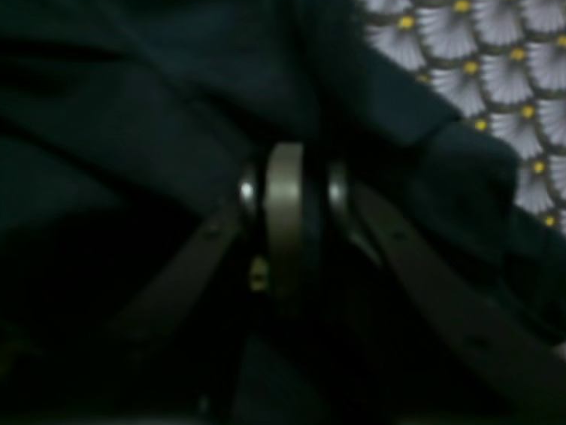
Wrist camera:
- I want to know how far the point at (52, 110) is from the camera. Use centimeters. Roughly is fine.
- 13 centimeters
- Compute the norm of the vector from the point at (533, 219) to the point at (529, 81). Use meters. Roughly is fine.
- 0.07 meters
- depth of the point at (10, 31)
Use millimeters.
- 126 millimeters
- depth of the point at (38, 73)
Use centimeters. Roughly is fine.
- 13 centimeters
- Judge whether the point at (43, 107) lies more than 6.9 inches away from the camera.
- no
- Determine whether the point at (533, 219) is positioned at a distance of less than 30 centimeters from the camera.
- yes
